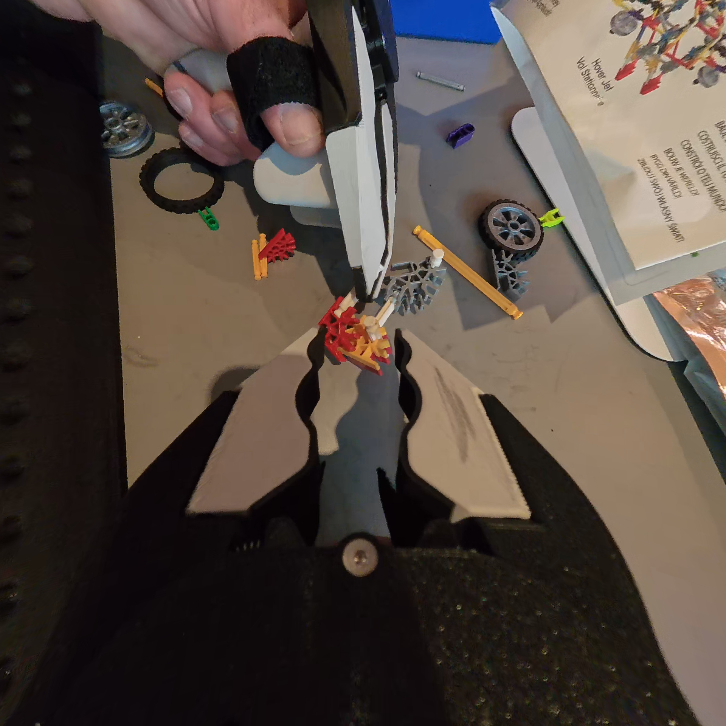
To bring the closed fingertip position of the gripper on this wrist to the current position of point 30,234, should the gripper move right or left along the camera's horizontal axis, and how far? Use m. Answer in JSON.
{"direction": "left", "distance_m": 0.155}

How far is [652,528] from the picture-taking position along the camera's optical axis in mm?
164

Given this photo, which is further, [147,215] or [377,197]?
[147,215]

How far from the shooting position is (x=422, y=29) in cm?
25.8

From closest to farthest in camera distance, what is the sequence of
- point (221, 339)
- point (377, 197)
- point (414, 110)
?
point (377, 197), point (221, 339), point (414, 110)

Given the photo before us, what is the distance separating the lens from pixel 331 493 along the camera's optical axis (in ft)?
0.483

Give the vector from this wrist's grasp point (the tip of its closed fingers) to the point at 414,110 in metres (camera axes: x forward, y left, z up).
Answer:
(0.085, -0.040, 0.182)

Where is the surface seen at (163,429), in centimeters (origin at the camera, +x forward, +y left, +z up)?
(14.5, 9.5, -3.2)

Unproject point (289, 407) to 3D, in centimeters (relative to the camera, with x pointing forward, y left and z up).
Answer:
(8.8, 2.1, -1.3)

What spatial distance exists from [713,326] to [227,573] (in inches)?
11.31

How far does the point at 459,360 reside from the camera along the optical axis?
178 millimetres

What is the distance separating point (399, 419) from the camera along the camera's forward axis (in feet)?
0.535

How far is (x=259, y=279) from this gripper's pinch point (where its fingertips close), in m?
0.072

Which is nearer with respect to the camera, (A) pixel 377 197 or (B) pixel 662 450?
(A) pixel 377 197

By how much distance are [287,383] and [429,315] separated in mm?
114

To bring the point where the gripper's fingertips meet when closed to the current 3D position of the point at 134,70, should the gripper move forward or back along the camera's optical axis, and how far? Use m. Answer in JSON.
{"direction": "forward", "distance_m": 0.056}

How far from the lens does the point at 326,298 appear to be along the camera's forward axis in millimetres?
178

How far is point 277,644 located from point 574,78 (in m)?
0.192

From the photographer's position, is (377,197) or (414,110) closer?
(377,197)

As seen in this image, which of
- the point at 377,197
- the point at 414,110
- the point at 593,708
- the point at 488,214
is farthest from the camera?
the point at 414,110

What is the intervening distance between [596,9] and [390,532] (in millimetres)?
222

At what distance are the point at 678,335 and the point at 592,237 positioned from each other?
0.107 metres

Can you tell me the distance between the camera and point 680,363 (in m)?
0.199

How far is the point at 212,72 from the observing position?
0.486 ft

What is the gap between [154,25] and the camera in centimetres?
13.6

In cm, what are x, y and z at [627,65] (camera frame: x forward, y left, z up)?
(10.6, -9.2, 10.3)

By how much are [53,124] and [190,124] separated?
0.074 meters
